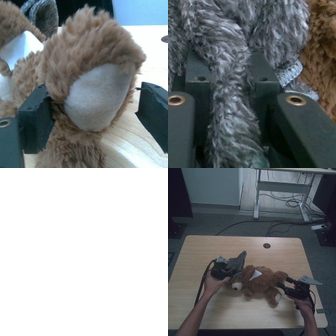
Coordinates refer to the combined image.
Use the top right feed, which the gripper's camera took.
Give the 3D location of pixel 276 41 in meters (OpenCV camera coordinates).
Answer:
(0.011, -0.020, 0.111)

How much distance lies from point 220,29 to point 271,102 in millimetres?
36

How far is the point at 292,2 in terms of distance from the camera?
10.7cm

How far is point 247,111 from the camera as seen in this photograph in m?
0.089

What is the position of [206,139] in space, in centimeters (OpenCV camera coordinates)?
(-1.7, 2.1, 8.7)

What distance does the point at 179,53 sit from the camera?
0.117 m

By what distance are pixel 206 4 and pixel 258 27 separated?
0.028m

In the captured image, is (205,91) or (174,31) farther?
(174,31)

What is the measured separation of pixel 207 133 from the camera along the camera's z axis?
87 millimetres

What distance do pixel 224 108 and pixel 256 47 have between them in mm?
39

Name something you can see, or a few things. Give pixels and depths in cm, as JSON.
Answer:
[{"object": "cloth", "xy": [194, 21], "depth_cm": 9.4}]

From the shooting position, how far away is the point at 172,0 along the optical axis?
12.5 centimetres

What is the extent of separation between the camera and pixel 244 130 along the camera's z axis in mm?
86

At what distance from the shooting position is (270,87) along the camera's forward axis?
0.087m

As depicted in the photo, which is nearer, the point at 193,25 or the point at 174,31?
the point at 193,25

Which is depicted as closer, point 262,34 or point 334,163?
point 334,163

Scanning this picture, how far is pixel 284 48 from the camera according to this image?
0.113 meters
